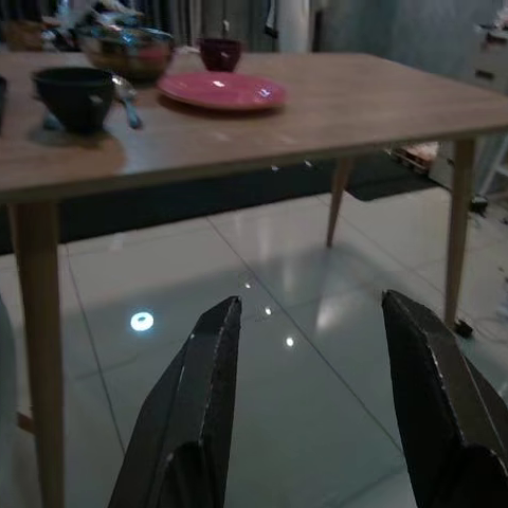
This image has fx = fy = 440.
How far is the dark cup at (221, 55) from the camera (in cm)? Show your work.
Actual size ≈ 7.8 cm
Opposite edges: (201, 55), (240, 55)
Apparent size = 240 - 201 = 39 px
Distance from the camera = focal length * actual size / apparent size = 440 * 7.8 / 39 = 88.0 cm
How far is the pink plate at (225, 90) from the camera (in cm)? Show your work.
Actual size ≈ 20.5 cm
Opposite edges: (158, 86), (284, 95)
Apparent size = sqrt((284 - 158)^2 + (95 - 86)^2) = 126 px
Distance from the camera = focal length * actual size / apparent size = 440 * 20.5 / 126 = 71.6 cm
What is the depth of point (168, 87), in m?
0.697
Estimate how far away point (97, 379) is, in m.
1.056
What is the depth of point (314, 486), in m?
0.889
